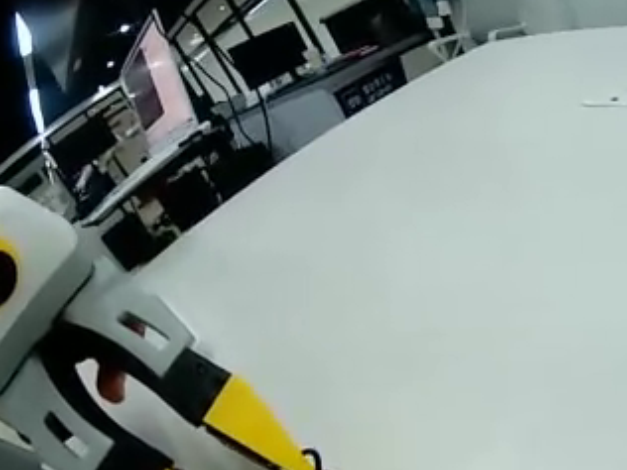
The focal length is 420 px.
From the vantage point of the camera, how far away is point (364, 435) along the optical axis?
0.534 ft

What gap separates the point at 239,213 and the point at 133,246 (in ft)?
11.41

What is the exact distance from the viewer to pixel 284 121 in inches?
95.40

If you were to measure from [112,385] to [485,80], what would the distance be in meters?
0.65

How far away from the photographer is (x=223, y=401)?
134mm

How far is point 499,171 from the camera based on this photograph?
12.44 inches

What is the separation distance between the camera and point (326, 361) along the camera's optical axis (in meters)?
0.22

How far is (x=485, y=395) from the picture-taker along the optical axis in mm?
151

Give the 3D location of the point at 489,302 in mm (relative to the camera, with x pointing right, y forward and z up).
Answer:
(88, 197, -31)

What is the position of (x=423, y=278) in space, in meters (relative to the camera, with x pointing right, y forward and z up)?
(0.064, 0.240, -0.024)

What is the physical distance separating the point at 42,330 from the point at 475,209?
26.9cm

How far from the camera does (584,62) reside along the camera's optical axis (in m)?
0.50

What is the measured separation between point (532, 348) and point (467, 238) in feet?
0.35

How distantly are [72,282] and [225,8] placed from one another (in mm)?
5060

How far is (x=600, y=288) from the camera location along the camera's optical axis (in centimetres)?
16.6

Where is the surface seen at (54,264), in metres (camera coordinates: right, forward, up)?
(-0.100, 0.141, -0.007)

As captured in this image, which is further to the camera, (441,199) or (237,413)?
(441,199)

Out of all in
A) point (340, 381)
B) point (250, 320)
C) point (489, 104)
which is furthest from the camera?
point (489, 104)

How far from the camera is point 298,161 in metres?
0.64

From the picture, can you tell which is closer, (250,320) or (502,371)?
(502,371)

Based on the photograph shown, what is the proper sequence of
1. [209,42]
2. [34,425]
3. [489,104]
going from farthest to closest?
[209,42] > [489,104] > [34,425]

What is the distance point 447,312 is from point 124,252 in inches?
152.07

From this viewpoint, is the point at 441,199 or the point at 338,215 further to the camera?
the point at 338,215
